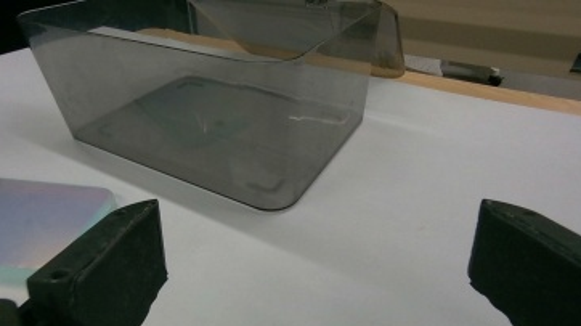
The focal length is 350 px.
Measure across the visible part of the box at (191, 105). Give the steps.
Real size ≈ 24.8 cm
Opposite edges: (58, 105), (363, 105)
Size in pixels = 363 − 58 = 305 px
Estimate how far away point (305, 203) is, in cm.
23.5
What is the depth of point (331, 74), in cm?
21.4
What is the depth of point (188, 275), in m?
0.19
